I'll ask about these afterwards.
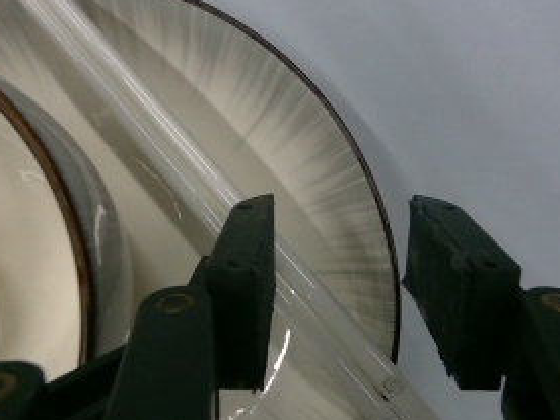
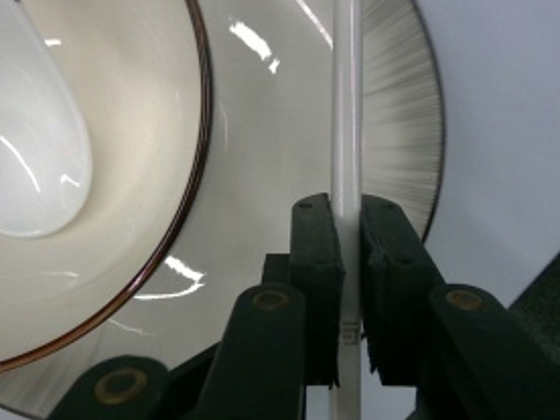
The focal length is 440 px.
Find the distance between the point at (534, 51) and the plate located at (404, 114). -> About 6.6 centimetres.
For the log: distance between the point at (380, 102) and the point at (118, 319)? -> About 11.6 centimetres.
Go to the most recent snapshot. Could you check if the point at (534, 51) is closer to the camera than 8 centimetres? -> No.
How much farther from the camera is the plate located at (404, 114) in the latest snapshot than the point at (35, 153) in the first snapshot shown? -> 6.1 centimetres.
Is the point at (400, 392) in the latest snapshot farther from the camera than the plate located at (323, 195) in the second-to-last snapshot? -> Yes.
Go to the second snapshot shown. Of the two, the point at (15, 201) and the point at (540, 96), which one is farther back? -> The point at (540, 96).
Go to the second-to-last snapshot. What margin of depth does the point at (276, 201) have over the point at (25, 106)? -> About 5.7 centimetres.
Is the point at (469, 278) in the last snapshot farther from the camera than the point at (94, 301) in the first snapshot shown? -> Yes.
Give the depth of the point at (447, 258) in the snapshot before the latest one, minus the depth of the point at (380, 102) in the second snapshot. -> -6.5 centimetres.
